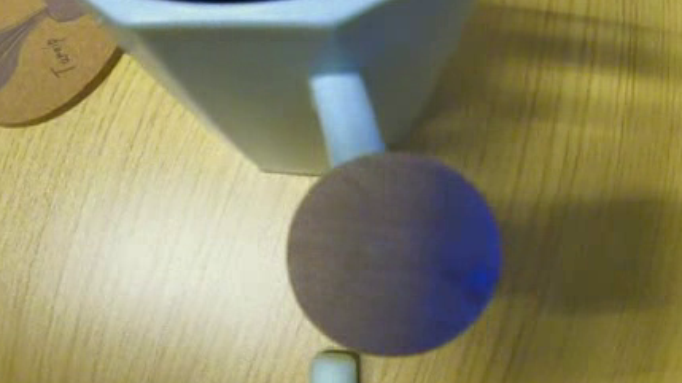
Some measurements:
Once the photo is flipped left to right, which side of the frame holds the round cork coaster @ x=32, y=46, right or left? -> right
Panning which way, left or right, would carry the round cork coaster @ x=32, y=46 out of view before it ever reaches the centre? -> right
